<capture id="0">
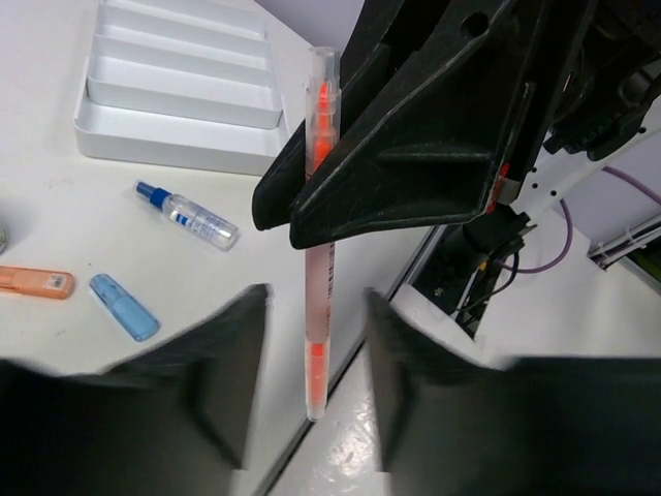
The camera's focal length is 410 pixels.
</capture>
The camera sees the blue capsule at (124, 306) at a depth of 40.6 centimetres.
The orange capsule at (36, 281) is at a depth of 38.8 centimetres.
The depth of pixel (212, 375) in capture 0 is 8.3 centimetres.
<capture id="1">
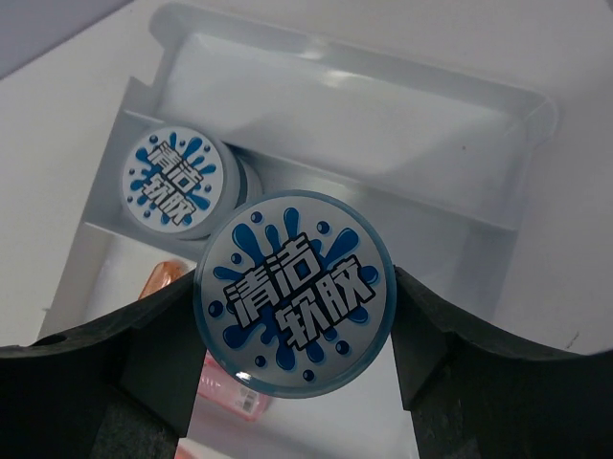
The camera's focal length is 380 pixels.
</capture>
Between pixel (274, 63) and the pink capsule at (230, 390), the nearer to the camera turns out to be the pink capsule at (230, 390).
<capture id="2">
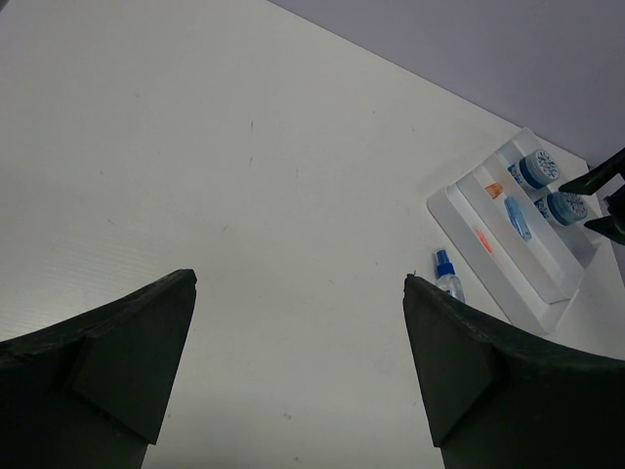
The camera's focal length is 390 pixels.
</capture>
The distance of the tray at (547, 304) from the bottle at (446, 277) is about 23.0 centimetres.
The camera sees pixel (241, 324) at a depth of 40.4 centimetres.
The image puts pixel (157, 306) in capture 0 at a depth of 43.1 centimetres.
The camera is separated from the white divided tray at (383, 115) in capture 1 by 25.7 centimetres.
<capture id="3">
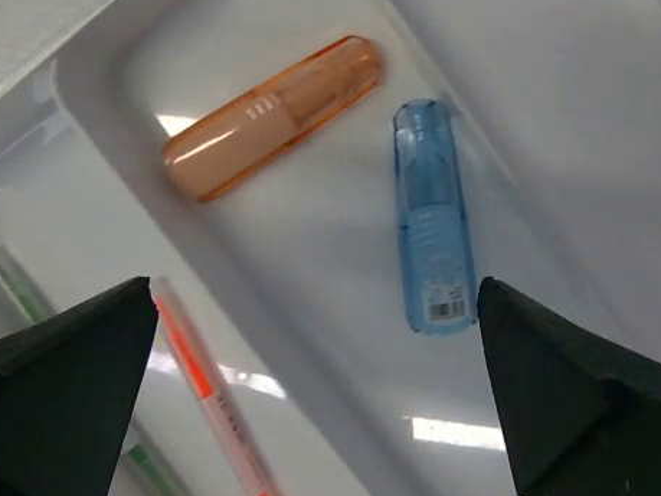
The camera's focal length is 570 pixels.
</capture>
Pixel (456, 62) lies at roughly 19.9 centimetres from the camera.
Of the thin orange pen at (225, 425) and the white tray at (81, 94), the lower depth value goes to the white tray.
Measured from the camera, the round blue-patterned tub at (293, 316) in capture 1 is 10.8 centimetres away.
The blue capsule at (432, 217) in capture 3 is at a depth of 20.4 centimetres.
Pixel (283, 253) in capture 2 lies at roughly 45.8 centimetres from the camera.
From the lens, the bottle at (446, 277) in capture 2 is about 53.2 centimetres away.
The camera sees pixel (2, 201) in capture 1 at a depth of 29.6 centimetres.
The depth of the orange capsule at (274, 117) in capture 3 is 20.0 centimetres.
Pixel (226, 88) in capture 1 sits 27.4 centimetres from the camera.
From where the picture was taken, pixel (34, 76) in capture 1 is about 29.9 centimetres away.
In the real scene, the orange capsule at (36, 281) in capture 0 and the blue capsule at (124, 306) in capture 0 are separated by 8.3 centimetres, point to point.
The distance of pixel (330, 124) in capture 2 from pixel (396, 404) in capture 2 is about 39.2 centimetres.
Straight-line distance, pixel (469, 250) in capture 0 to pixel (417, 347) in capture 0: 52.1 centimetres.
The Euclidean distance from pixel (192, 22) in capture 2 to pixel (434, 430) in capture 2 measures 58.8 centimetres.
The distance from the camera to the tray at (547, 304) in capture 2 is 62.8 centimetres.
